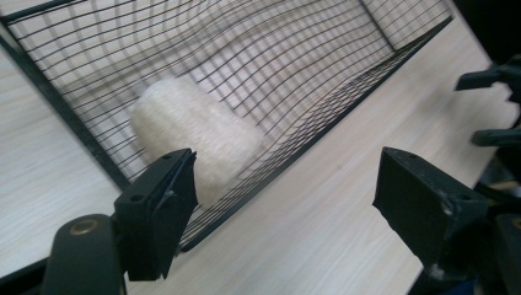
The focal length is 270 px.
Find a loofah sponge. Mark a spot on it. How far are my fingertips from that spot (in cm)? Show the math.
Where the fingertips would meet: at (283, 165), depth ≈ 11.4 cm
Loofah sponge: at (180, 119), depth ≈ 16.6 cm
Forward = object depth - fingertip depth = 16.6 - 11.4 = 5.2 cm
Right of the fingertips ≈ -6.0 cm
Down from the fingertips ≈ -2.5 cm
Distance = √(forward² + right² + down²) = √(5.2² + (-6.0)² + (-2.5)²) = 8.3 cm
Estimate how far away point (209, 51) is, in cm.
25.4
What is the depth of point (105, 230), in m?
0.061
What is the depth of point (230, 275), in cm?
21.7
